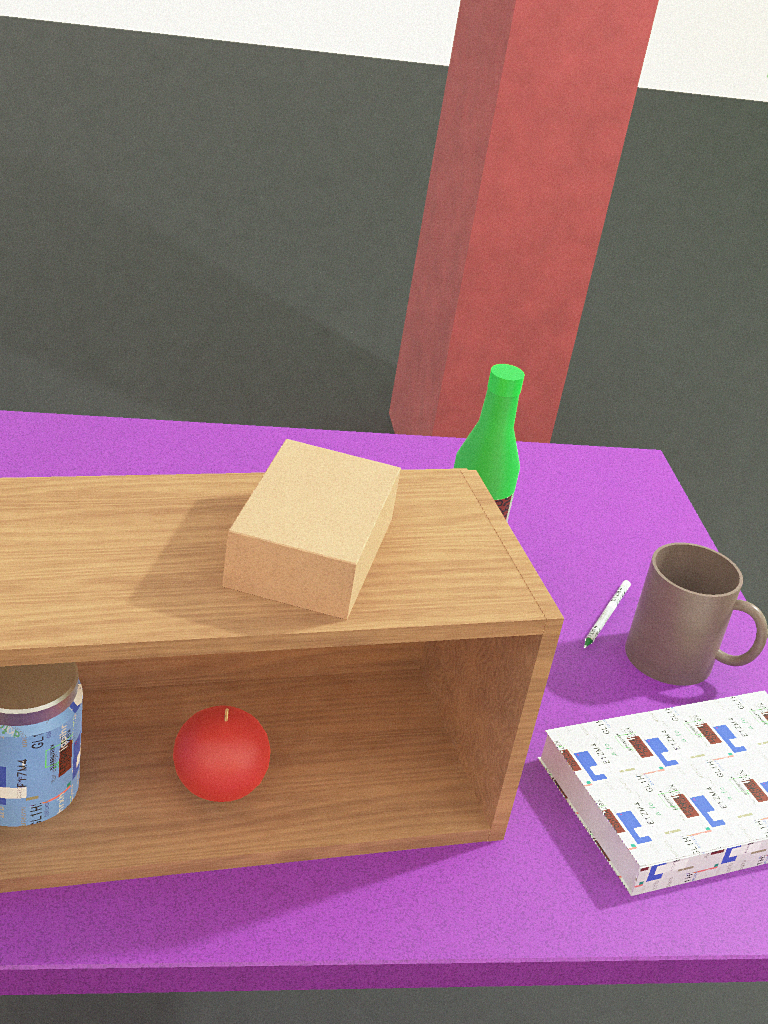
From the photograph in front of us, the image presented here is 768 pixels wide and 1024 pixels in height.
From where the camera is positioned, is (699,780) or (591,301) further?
(591,301)

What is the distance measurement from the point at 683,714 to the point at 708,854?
0.158m

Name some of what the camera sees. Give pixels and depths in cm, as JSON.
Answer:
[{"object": "book", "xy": [670, 788], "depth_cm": 112.7}, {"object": "mug", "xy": [686, 619], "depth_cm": 125.2}]

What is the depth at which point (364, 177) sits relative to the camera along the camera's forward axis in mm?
4299

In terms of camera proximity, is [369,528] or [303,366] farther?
[303,366]

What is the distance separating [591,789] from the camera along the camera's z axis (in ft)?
3.651

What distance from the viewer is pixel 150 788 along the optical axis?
3.504ft

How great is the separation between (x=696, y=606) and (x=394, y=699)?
28.0 centimetres

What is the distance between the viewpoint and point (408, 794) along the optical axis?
110.4 cm

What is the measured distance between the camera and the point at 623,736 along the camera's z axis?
1.172 m

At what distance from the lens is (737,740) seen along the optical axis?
1.190m

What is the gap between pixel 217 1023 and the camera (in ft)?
5.692

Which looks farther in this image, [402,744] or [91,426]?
[91,426]

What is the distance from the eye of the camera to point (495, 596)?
989 mm

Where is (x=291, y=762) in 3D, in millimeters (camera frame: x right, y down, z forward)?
(-73, 197, 1114)

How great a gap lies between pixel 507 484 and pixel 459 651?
0.209 meters

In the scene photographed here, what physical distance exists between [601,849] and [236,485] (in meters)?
0.400

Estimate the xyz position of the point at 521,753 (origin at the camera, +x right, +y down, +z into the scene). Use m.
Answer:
(0.102, 0.178, 1.046)
